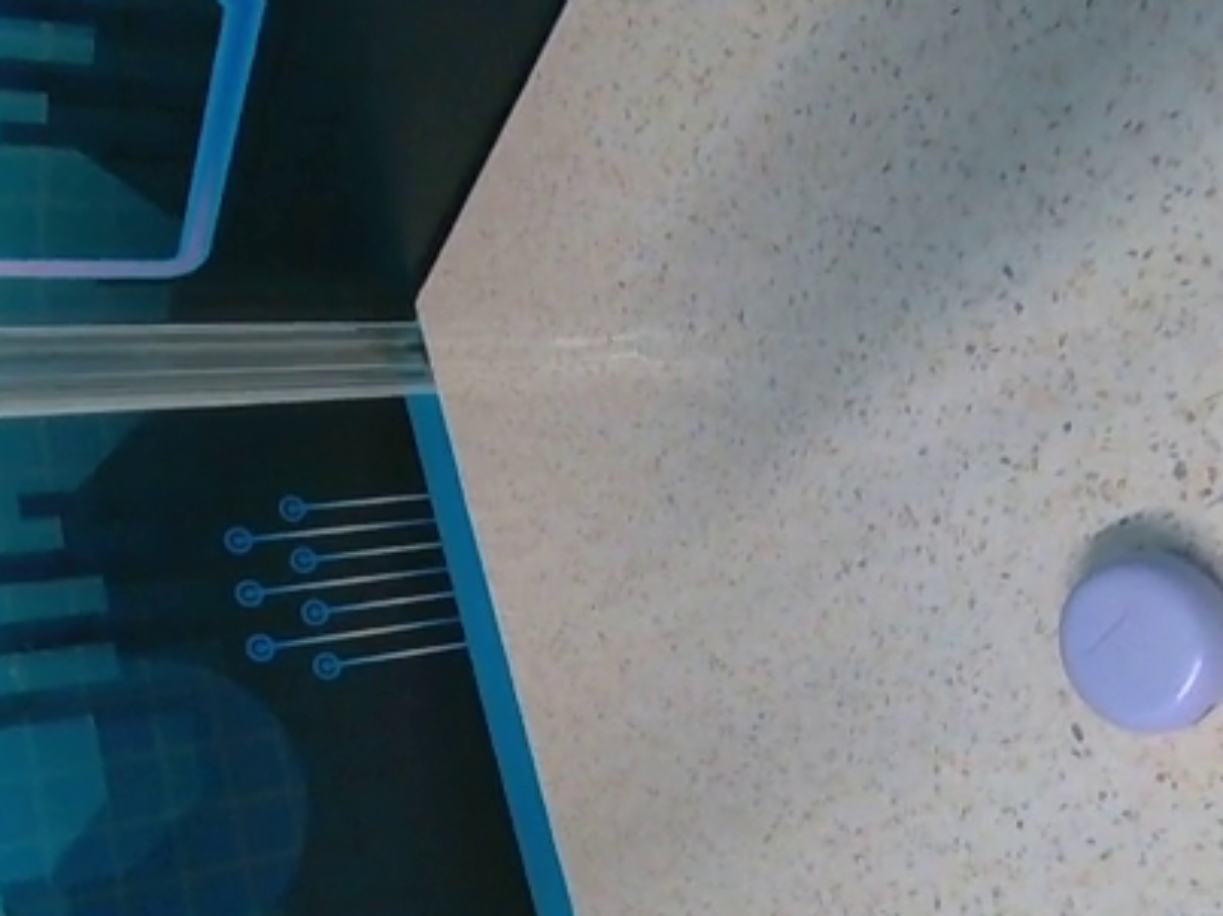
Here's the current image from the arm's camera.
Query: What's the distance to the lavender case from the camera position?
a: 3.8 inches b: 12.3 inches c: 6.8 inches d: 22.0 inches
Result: b
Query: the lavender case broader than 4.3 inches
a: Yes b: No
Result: b
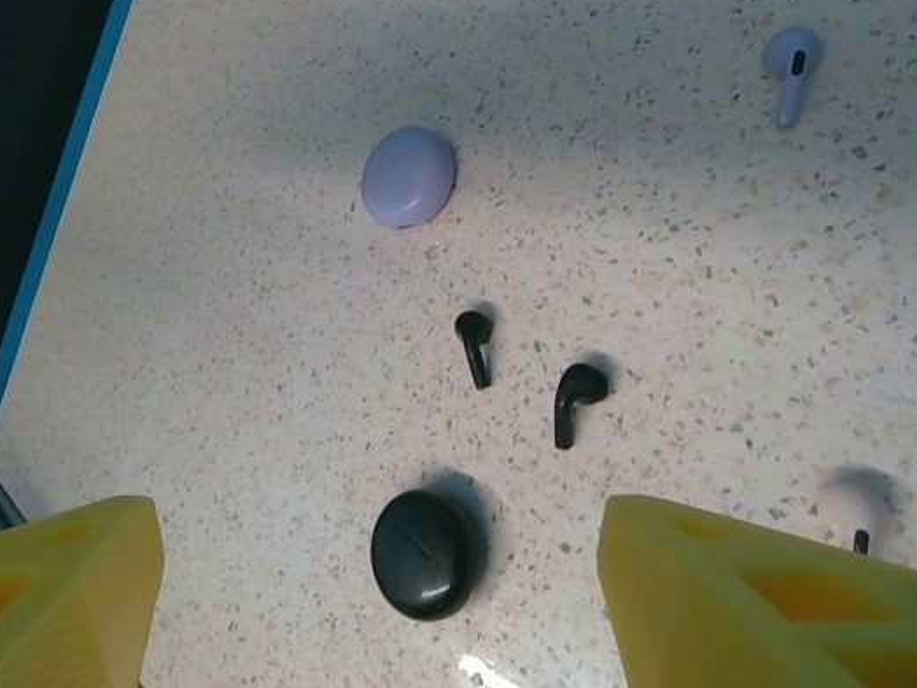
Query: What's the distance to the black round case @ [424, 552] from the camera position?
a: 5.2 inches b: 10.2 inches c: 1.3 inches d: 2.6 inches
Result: b
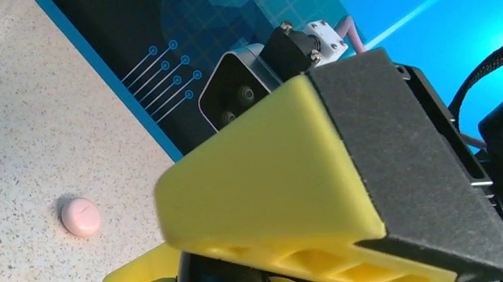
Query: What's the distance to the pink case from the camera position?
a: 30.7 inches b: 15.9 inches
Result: b
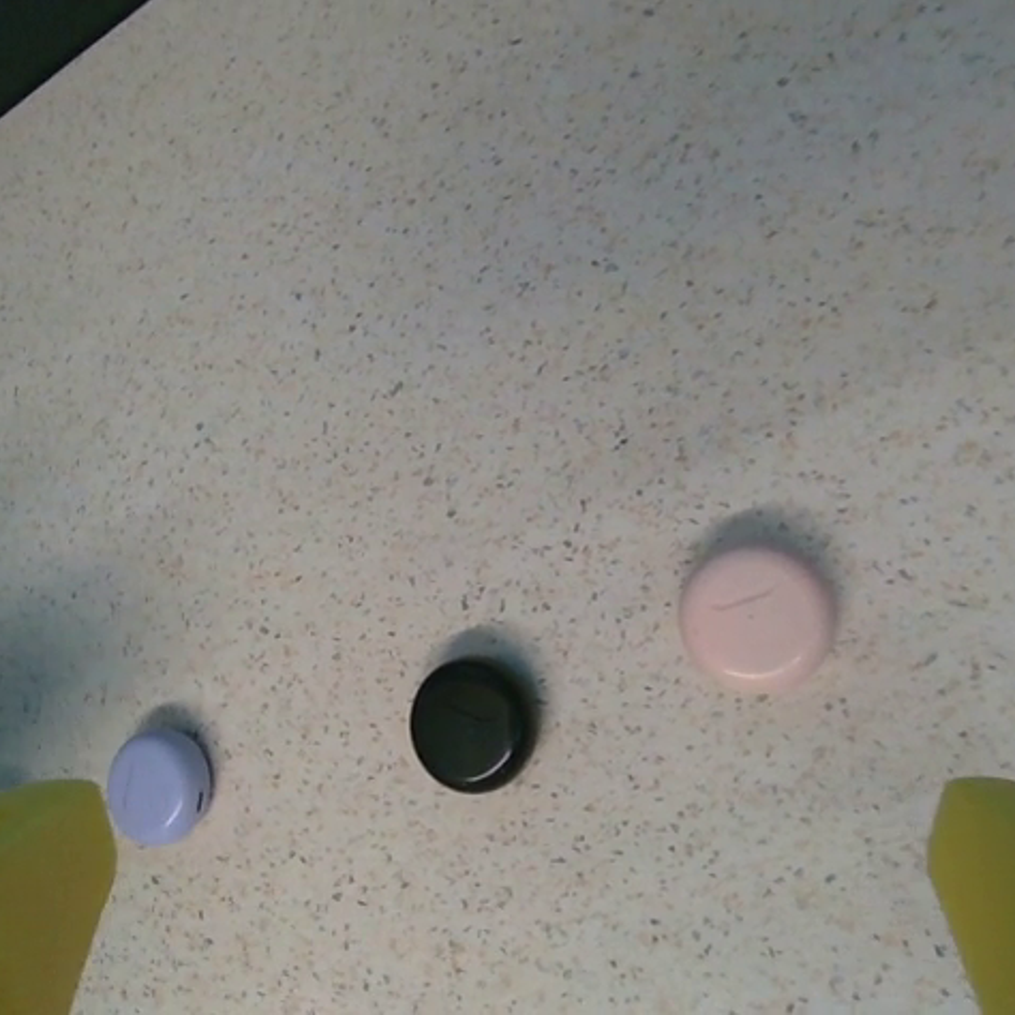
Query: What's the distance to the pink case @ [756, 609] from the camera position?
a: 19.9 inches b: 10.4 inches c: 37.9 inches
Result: b
